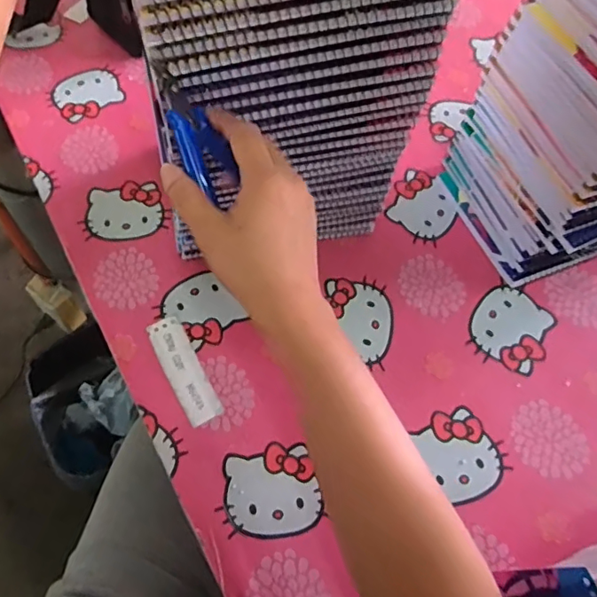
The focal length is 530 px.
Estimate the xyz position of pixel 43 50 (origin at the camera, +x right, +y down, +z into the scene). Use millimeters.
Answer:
(-318, -308, 644)

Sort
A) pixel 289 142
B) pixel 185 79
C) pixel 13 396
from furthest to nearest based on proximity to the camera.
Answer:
pixel 13 396, pixel 289 142, pixel 185 79

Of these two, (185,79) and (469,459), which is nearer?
(185,79)

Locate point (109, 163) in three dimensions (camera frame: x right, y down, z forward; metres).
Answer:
(-0.208, -0.148, 0.572)

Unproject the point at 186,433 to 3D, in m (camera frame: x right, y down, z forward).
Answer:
(-0.097, 0.117, 0.449)

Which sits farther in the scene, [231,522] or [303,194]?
[231,522]

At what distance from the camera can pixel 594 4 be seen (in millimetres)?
382

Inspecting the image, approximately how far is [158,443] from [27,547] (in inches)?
35.28

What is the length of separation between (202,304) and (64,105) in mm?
313

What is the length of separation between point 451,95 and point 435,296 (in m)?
0.28

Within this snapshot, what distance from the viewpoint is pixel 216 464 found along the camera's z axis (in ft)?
1.44

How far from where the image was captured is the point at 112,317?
49.4 cm

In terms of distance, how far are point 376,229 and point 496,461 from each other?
0.25 m

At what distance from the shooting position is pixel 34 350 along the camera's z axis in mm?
999

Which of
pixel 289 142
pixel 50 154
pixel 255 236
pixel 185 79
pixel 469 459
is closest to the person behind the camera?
pixel 255 236

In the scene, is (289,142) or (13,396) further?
(13,396)

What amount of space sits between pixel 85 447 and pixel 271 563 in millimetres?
745

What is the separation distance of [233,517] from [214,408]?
0.302 ft

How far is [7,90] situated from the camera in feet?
1.97

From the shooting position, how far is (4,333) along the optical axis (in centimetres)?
134.8

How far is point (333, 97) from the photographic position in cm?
37.7

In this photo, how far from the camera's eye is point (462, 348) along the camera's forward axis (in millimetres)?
501

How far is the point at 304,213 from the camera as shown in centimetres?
31.2
